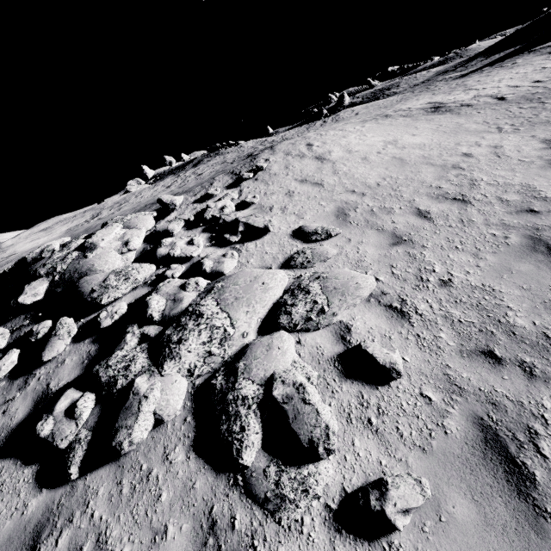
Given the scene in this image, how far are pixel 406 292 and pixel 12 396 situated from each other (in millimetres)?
8047

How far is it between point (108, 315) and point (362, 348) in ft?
17.8

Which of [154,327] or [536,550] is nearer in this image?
[536,550]

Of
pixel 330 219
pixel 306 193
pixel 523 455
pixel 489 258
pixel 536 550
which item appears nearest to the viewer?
pixel 536 550

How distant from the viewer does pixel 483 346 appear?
13.2ft

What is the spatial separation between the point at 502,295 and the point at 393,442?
313cm

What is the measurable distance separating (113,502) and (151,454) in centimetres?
65

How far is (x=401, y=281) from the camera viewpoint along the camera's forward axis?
536 centimetres

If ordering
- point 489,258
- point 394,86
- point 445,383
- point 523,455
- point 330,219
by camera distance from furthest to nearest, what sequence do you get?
point 394,86 > point 330,219 > point 489,258 > point 445,383 > point 523,455

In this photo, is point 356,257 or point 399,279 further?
point 356,257

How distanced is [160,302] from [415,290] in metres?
5.09

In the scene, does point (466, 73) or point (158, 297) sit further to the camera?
point (466, 73)

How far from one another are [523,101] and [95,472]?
20.5 metres

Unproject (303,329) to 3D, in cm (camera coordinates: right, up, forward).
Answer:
(50, -96, 491)

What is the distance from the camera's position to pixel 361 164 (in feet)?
33.4

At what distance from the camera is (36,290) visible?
292 inches

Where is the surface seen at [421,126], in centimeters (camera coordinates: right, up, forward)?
(710, 726, 1340)

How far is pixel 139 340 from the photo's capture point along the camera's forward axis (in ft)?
18.0

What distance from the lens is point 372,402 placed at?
3809mm

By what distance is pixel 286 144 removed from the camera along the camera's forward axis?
14.3 metres

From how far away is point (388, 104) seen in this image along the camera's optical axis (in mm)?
31266

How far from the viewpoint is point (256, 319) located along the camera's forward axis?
5.14 m

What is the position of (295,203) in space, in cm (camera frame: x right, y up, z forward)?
(64, 228, 873)
